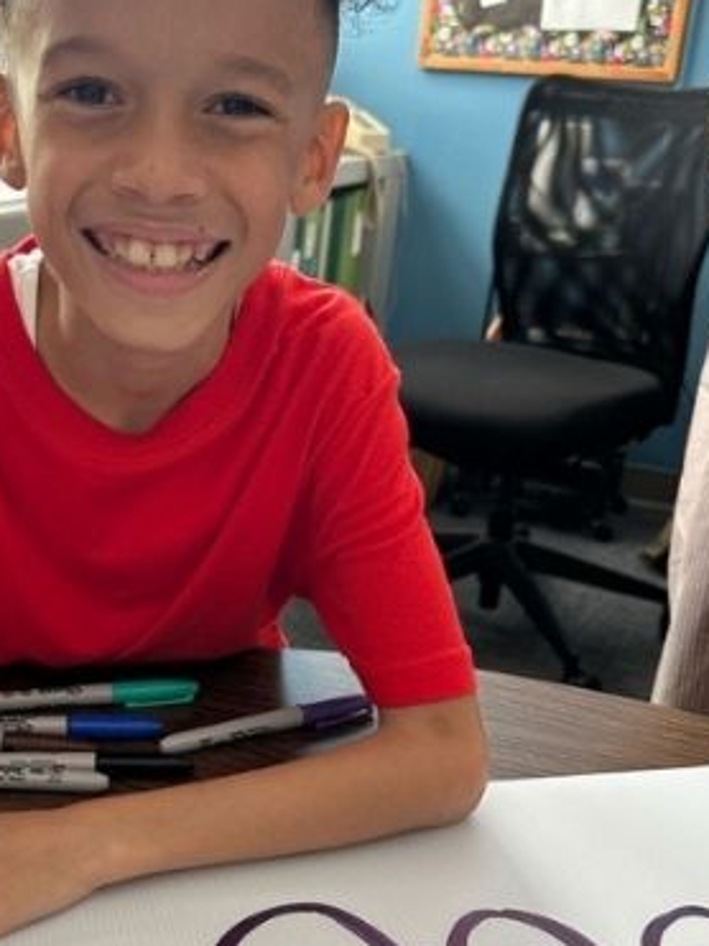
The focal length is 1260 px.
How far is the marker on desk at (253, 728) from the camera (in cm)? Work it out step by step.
Opposite edges: (159, 746), (372, 707)
True size ≈ 12.1 cm
Size in pixels = √((372 − 159)² + (746 − 707)²) = 217 px
Distance = focal length × true size / size in pixels = 1260 × 12.1 / 217 = 70.3 cm
